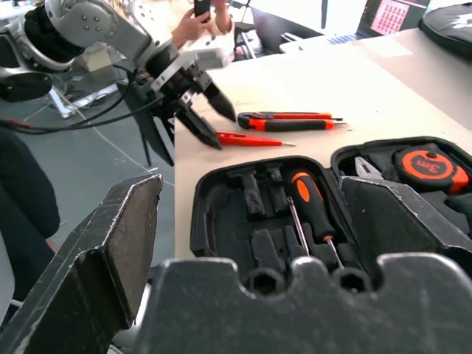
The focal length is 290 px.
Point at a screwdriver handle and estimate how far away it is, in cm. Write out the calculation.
Pixel: (308, 200)
Endpoints: (300, 210), (322, 199)
Size in the image = sqrt((322 - 300)^2 + (210 - 199)^2) = 25 px
Real size: about 2.4 cm
Distance = focal length * real size / size in the image = 290 * 2.4 / 25 = 27.8 cm
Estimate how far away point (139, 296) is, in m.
0.073
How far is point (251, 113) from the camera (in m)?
0.439
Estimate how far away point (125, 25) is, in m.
0.330
